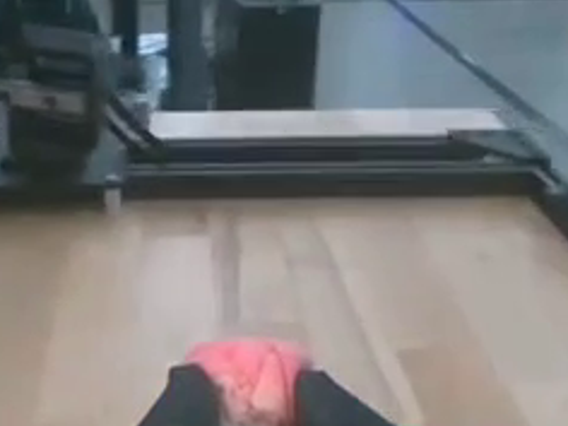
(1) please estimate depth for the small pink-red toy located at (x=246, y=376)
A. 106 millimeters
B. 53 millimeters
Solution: A. 106 millimeters
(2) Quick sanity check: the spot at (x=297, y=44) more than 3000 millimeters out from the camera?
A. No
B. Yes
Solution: A. No
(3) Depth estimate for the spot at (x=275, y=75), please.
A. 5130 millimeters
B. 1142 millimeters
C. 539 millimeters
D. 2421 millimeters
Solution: D. 2421 millimeters
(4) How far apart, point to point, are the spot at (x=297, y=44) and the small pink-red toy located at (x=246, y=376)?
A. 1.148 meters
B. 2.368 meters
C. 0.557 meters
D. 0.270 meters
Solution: B. 2.368 meters
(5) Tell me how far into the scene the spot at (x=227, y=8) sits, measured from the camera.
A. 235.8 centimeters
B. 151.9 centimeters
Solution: A. 235.8 centimeters
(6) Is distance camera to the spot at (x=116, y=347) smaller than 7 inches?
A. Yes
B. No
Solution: B. No
